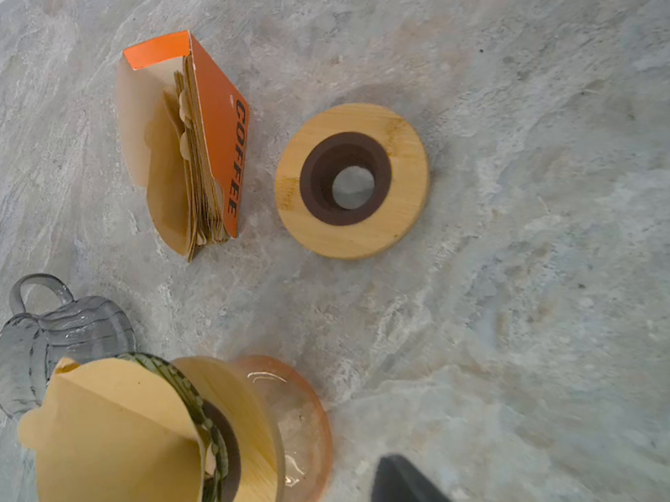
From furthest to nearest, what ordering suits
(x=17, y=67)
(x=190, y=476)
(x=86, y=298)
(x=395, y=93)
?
(x=17, y=67), (x=86, y=298), (x=395, y=93), (x=190, y=476)

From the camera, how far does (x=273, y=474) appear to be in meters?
0.237

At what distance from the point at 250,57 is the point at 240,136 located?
80 millimetres

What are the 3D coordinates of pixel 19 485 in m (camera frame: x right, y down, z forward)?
(-0.320, 0.233, 0.410)

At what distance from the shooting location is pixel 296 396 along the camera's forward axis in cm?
32.3

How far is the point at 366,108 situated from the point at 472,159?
0.072 meters

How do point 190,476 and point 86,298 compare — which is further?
point 86,298

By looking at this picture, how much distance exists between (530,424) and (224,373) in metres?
0.171

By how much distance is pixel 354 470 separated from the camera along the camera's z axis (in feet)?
1.069

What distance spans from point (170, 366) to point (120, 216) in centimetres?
26.6

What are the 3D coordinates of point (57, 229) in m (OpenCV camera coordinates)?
(-0.301, -0.021, 0.437)

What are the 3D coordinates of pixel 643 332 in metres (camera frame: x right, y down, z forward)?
(0.146, 0.037, 0.297)

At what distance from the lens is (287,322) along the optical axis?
1.149 ft

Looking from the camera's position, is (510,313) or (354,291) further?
(354,291)

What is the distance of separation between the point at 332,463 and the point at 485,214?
0.181 metres

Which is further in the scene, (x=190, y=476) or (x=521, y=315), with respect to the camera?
(x=521, y=315)

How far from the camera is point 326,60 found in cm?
36.7

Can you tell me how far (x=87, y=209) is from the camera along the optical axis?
42.7 centimetres

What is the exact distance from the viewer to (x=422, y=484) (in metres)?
0.092

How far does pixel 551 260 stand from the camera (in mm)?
311

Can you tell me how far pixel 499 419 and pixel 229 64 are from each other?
1.039 ft

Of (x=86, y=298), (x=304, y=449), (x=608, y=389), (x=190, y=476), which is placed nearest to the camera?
(x=190, y=476)

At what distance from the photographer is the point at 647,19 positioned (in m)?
0.314
